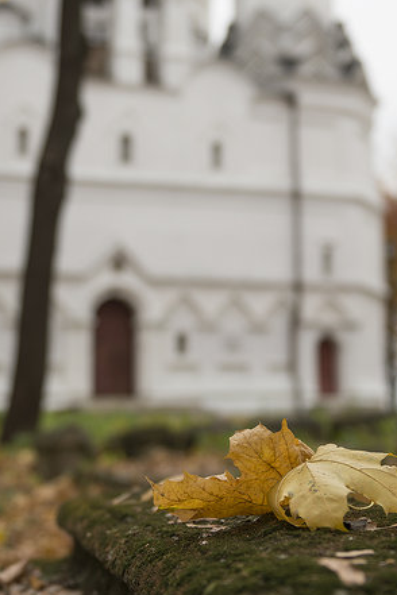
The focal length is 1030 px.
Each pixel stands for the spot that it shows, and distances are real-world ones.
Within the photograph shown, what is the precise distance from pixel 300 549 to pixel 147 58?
95.8 ft

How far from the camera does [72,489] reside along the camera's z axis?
289 inches

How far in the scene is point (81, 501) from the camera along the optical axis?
274 centimetres

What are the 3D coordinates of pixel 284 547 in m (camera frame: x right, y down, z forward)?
(0.11, 0.31, 1.31)

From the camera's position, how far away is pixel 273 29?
30698 mm

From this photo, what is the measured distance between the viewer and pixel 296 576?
1095 mm

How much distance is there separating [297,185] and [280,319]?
12.8 ft

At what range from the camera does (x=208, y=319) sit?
93.4ft

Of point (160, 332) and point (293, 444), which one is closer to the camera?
point (293, 444)

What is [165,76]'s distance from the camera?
29.2 meters

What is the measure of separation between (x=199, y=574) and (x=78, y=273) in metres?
26.5

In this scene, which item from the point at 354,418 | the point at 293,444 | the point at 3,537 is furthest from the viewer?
the point at 354,418

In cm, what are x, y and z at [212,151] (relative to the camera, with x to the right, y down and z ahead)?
(41, -417, 2924)

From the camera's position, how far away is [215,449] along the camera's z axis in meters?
9.13

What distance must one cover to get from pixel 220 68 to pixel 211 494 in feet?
94.5

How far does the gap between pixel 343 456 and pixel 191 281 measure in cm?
2680

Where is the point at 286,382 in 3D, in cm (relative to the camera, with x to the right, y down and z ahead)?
(246, 236, 2889)

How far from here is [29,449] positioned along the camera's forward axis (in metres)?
10.7

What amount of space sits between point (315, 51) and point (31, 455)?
2245 cm

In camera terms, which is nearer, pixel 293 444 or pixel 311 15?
pixel 293 444

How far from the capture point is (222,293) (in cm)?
2860

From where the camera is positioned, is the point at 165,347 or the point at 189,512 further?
the point at 165,347

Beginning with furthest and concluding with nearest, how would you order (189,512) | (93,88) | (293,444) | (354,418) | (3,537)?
(93,88)
(354,418)
(3,537)
(189,512)
(293,444)
